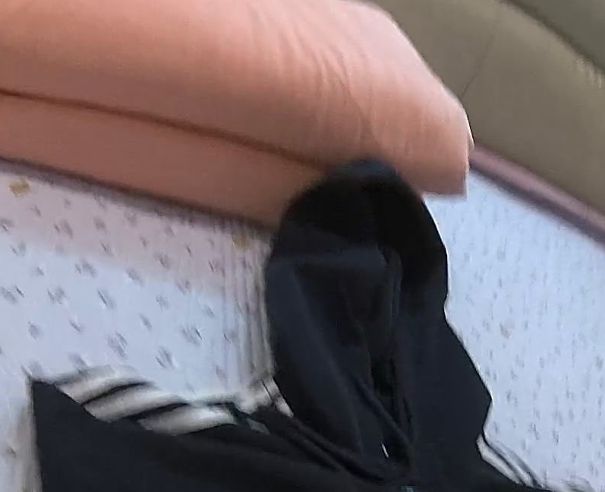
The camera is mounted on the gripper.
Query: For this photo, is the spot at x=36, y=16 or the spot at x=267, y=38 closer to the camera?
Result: The spot at x=36, y=16, by the look of it.
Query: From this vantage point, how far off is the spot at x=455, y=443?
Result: It's roughly 44.1 centimetres from the lens.
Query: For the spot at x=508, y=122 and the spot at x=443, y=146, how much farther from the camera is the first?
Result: The spot at x=508, y=122 is 58.7 centimetres farther back.
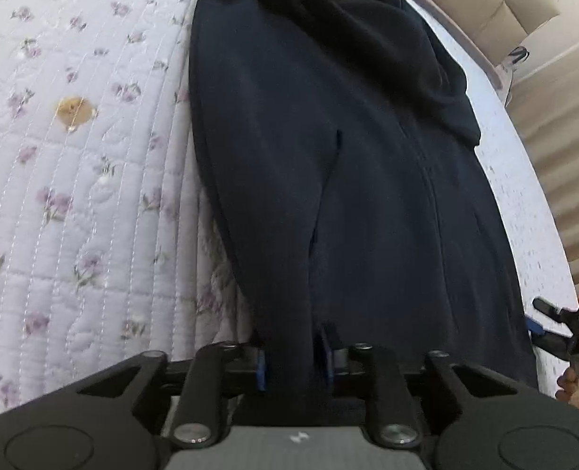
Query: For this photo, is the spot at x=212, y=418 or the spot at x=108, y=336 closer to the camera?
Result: The spot at x=212, y=418, by the look of it.
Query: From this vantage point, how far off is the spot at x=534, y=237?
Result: It's roughly 64.4 centimetres from the lens.
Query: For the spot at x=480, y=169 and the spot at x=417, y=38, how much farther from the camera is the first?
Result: The spot at x=480, y=169 is 13.8 centimetres farther back.
